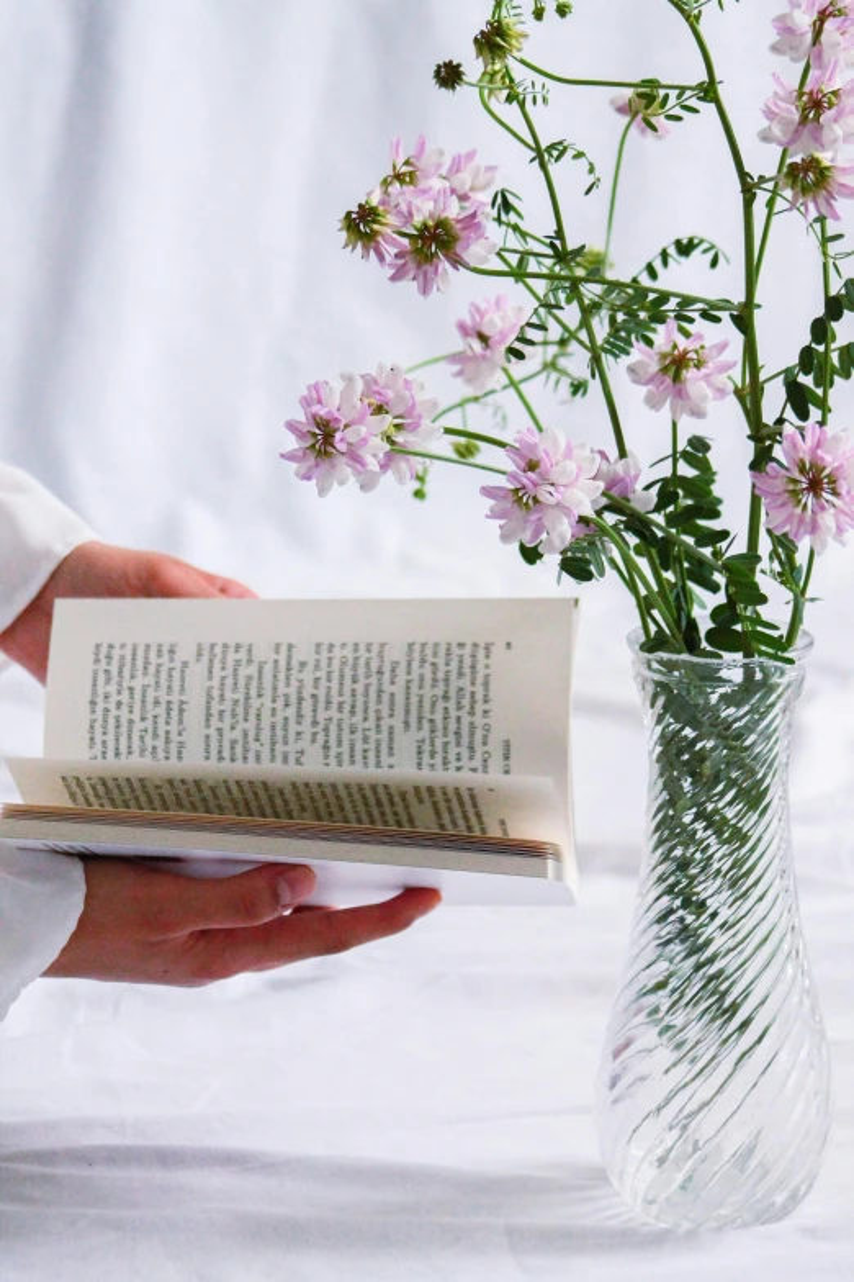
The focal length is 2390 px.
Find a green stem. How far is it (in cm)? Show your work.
Position in the image: (578, 290)
Edge pixels: (522, 100), (624, 457)
Apparent size = sqrt((624 - 522)^2 + (457 - 100)^2) = 371 px
Actual size: about 12.8 cm
Depth = focal length * actual size / apparent size = 2390 * 12.8 / 371 = 82.5 cm
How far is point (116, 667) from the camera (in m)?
0.940
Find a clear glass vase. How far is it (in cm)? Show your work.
Position in the image: (715, 963)
Edge pixels: (710, 1223), (720, 663)
Apparent size = sqrt((720 - 710)^2 + (1223 - 663)^2) = 560 px
Actual size: about 20.5 cm
Depth = focal length * actual size / apparent size = 2390 * 20.5 / 560 = 87.5 cm
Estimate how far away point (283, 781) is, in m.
0.907
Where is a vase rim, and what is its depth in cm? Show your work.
Position in the image: (727, 659)
Edge pixels: (632, 652), (807, 655)
Apparent size = sqrt((807 - 632)^2 + (655 - 652)^2) = 175 px
Actual size: about 6.2 cm
Depth = focal length * actual size / apparent size = 2390 * 6.2 / 175 = 84.7 cm
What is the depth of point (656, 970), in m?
0.884
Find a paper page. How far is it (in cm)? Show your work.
Position in the image: (303, 798)
Edge pixels: (13, 778), (558, 812)
Apparent size = sqrt((558 - 13)^2 + (812 - 778)^2) = 546 px
Actual size: about 20.8 cm
Depth = focal length * actual size / apparent size = 2390 * 20.8 / 546 = 91.0 cm
